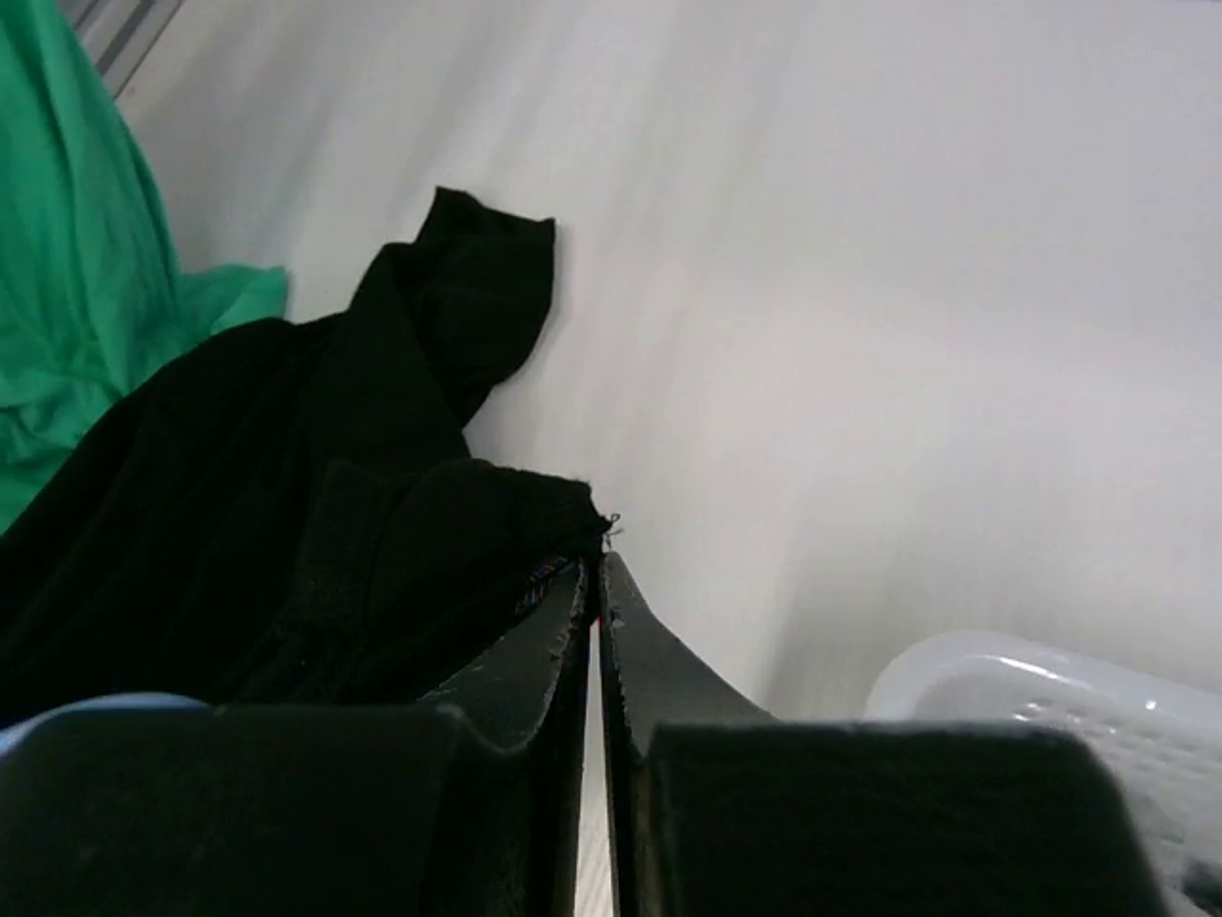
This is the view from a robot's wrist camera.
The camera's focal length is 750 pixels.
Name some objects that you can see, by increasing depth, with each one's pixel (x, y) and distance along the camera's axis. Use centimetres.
white plastic basket: [1161, 740]; 22.9 cm
green cloth: [96, 298]; 39.1 cm

